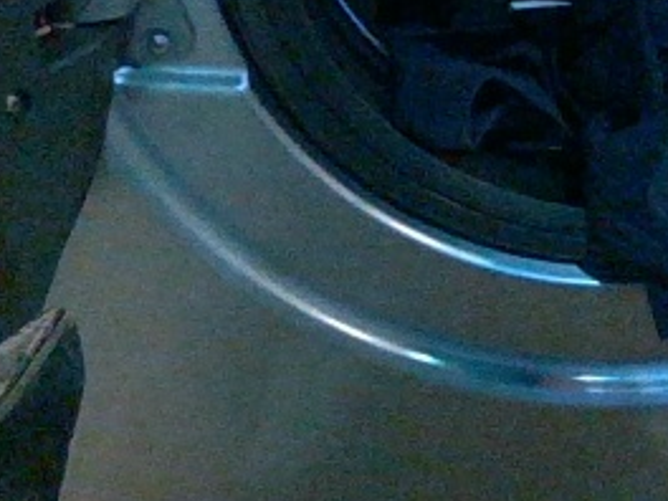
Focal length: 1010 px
**Question:** How far apart are the point at 656,436 and the point at 390,272 in real space, point to point, in cm?
**Answer:** 17

**Question:** distance from camera to the point at 656,436, in cm?
**Answer:** 53

**Question:** Is the point at 545,77 farther from the camera than the point at 299,56?
**Answer:** yes

**Question:** Check whether the distance from the camera to the point at 216,284 is below 30 centimetres.
**Answer:** no

